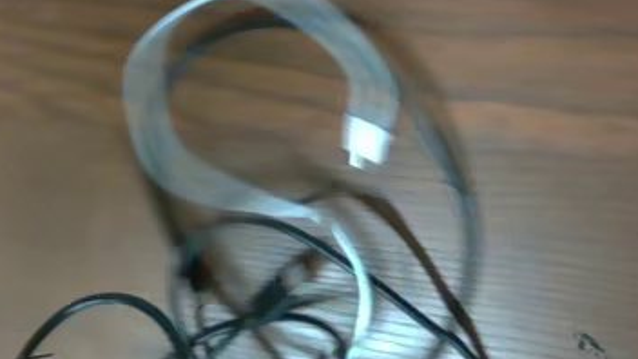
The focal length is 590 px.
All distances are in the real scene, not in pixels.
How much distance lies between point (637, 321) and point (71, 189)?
0.941 ft

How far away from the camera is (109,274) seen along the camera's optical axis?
1.055ft

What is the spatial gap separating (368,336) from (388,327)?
1.1cm

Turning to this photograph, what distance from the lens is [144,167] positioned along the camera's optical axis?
12.14 inches

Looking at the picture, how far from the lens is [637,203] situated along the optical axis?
0.240m

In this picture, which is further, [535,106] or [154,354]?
[154,354]

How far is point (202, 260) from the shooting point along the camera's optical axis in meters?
0.303

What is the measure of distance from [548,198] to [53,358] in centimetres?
28.8

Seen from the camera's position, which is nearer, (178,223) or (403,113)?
(403,113)

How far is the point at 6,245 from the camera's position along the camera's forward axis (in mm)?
343

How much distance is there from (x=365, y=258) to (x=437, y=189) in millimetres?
47

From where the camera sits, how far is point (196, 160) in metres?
0.299

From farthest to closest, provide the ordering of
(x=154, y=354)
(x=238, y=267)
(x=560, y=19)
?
(x=154, y=354)
(x=238, y=267)
(x=560, y=19)

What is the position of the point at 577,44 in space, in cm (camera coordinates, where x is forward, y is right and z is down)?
(24.3, 10.3, -5.4)

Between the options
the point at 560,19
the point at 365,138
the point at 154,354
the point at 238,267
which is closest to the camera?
the point at 560,19

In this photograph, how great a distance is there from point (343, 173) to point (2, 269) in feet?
0.728

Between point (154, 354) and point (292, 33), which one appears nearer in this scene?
point (292, 33)

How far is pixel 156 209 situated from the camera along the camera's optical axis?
0.308m

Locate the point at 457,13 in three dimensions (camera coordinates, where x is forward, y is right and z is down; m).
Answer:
(0.256, 0.058, -0.069)

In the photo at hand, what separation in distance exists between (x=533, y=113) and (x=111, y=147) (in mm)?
211

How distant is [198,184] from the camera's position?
0.299 metres

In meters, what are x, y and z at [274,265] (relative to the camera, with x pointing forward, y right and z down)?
(0.290, -0.022, 0.043)

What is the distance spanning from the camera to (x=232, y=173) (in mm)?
293
